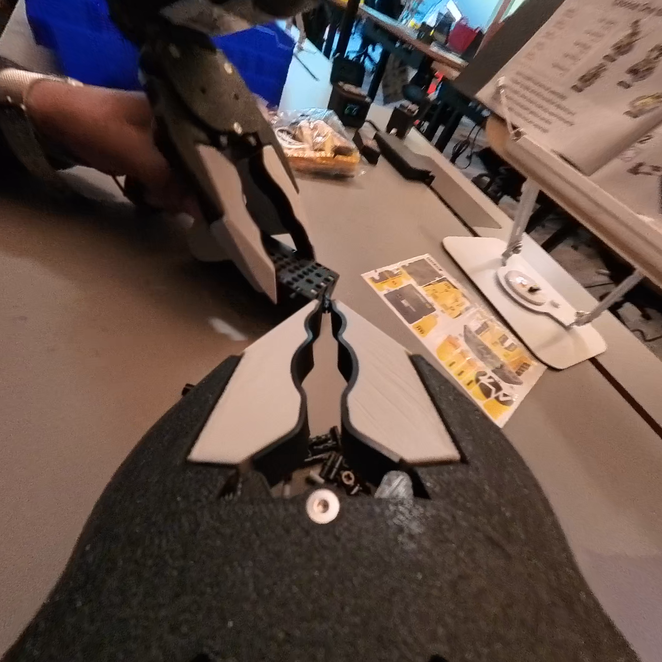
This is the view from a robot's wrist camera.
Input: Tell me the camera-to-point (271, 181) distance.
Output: I'd say 21.1 centimeters.
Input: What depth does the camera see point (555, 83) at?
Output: I'd say 28.1 centimeters.
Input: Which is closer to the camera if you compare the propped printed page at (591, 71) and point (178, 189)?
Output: Point (178, 189) is the nearer one.
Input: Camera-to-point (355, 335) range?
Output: The camera is 10.7 centimeters from point (355, 335).
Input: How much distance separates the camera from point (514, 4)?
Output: 441.1 centimeters, roughly.
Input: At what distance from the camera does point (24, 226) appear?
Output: About 20.1 centimeters.
